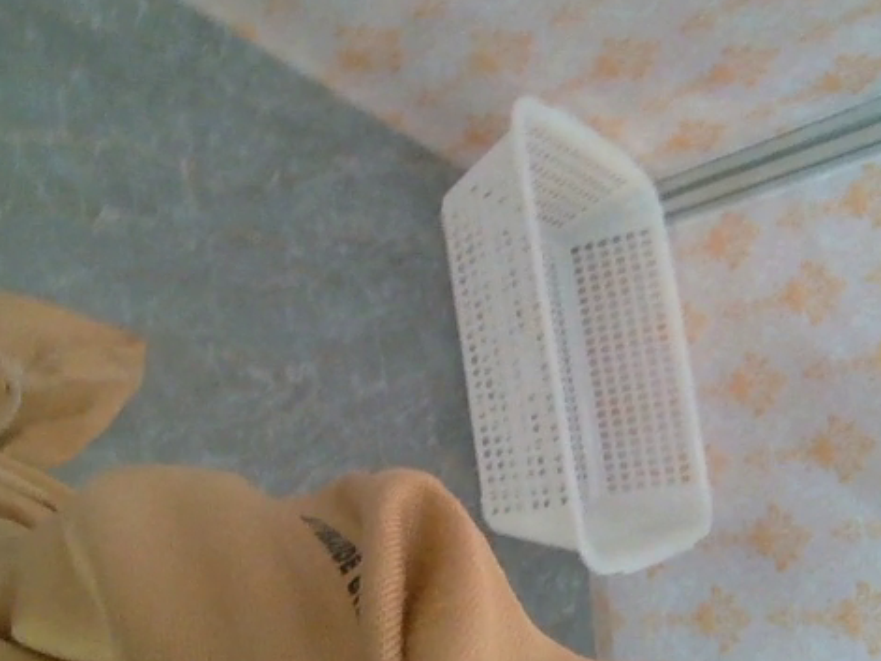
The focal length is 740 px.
Query: Looking at this picture, how long is the white basket at (586, 433), in cm?
Result: around 34.3cm
Query: Distance between the white basket at (586, 433) and the cloth at (330, 648) please
Report lengths in cm.
Result: around 65.3cm
Query: Could you estimate how far the cloth at (330, 648) is from the camera, in cm?
Result: around 8.2cm
